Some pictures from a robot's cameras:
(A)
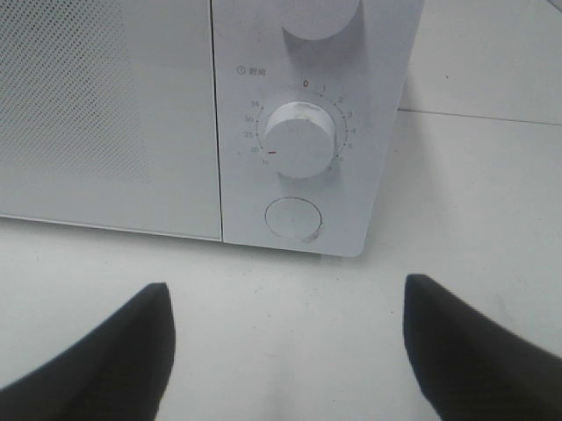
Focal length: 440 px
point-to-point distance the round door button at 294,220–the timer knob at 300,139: 7.0 cm.
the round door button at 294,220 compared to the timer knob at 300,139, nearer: The timer knob.
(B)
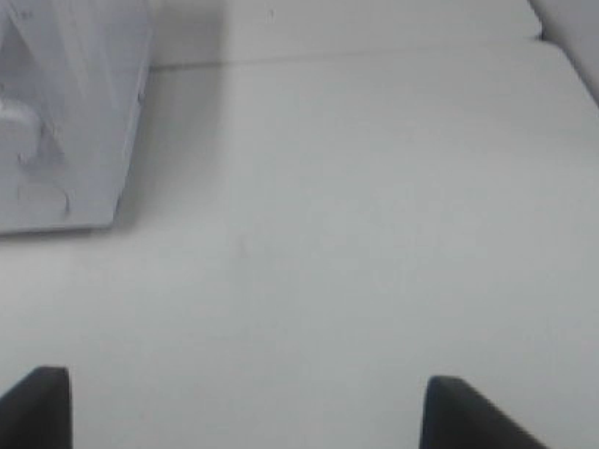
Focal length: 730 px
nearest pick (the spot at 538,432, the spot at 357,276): The spot at 538,432.
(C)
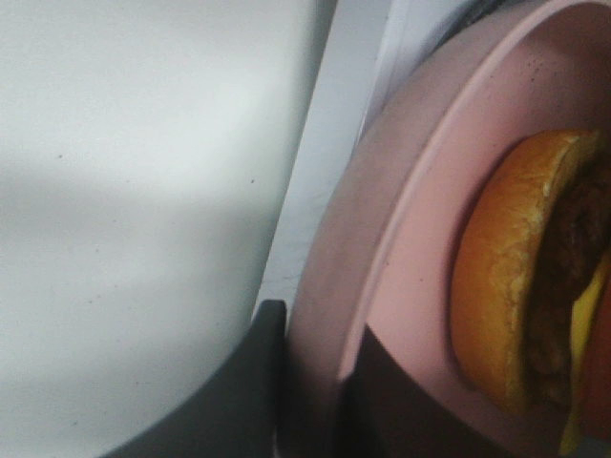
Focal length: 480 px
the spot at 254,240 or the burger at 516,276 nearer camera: The burger at 516,276.
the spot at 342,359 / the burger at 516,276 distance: 8.7 cm.
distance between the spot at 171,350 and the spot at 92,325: 3.2 cm.
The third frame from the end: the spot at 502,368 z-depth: 7.9 cm.
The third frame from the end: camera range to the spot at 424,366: 10.1 cm.
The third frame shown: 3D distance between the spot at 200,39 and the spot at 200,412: 12.7 cm.
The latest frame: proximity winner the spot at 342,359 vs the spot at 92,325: The spot at 342,359.
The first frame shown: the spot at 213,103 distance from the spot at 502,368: 18.8 cm.
